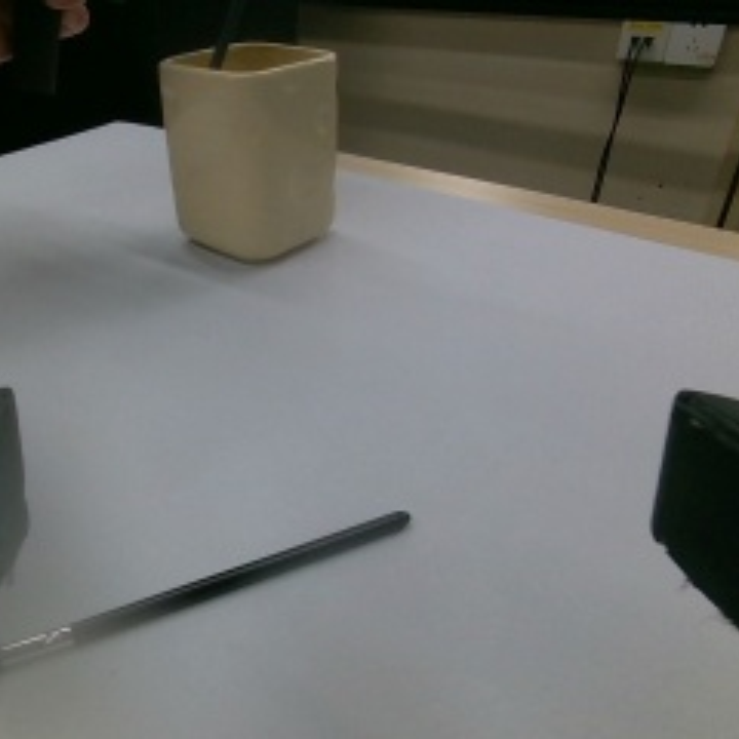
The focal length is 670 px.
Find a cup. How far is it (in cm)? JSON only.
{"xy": [250, 112], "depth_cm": 34.7}
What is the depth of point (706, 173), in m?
1.295
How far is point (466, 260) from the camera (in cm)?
39.9
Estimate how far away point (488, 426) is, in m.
0.272
